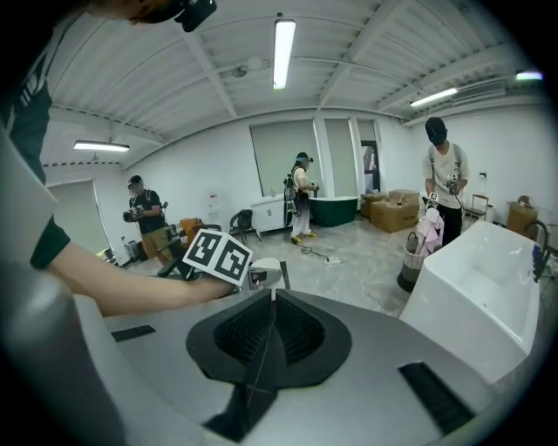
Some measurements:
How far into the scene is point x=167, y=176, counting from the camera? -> 2.67 metres
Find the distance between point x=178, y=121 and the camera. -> 1.97 metres
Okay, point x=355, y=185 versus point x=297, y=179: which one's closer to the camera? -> Point x=297, y=179
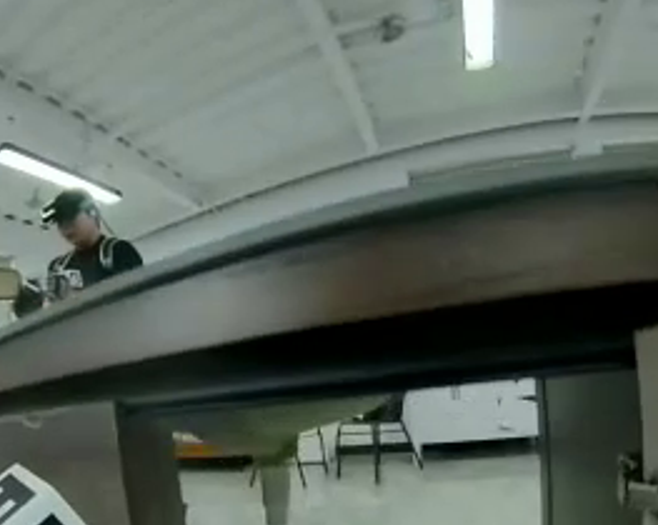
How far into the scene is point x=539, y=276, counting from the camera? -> 0.17 metres
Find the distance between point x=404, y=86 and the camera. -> 3.10 metres
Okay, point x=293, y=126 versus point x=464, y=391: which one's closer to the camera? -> Point x=464, y=391
